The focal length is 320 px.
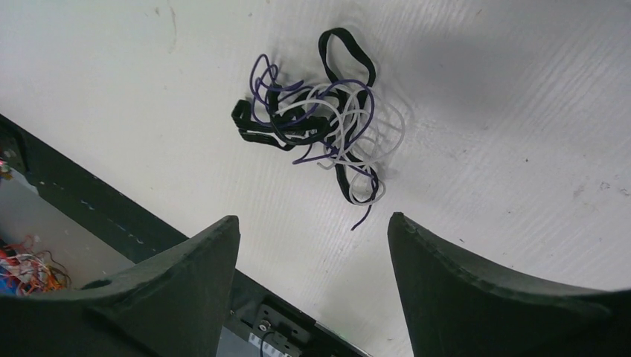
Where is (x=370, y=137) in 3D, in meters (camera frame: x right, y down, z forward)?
(0.038, -0.030, 0.219)

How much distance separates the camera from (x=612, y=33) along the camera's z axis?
0.146 metres

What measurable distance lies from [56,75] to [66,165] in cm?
13.5

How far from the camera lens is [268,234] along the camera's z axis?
31.1 cm

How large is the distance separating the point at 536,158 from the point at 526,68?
0.169 ft

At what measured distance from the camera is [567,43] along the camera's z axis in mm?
154

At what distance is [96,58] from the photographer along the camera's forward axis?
0.301 meters

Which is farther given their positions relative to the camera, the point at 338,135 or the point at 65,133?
the point at 65,133

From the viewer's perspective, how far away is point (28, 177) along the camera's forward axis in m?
0.487

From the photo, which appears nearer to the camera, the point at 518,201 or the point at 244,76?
the point at 518,201

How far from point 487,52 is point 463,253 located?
0.126 m

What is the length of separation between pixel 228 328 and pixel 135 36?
0.369 metres

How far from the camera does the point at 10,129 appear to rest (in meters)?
0.442

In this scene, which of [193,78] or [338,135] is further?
[193,78]

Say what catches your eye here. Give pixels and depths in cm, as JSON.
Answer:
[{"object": "black base rail", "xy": [74, 194], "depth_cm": 45.1}]

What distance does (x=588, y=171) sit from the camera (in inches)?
6.86

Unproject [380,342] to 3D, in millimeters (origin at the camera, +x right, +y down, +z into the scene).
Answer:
(64, 159, 315)

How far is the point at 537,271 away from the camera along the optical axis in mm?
213
